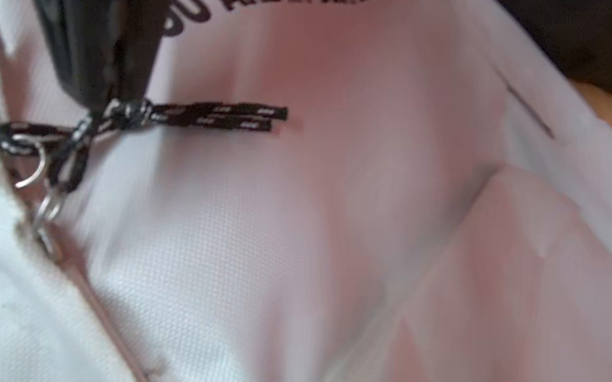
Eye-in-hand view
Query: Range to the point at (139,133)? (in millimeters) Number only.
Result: 113
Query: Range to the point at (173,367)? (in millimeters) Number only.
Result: 98
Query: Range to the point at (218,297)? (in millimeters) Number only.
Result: 106
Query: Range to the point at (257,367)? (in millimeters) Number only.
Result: 106
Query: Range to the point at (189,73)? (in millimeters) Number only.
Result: 130
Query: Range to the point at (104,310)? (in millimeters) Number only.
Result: 94
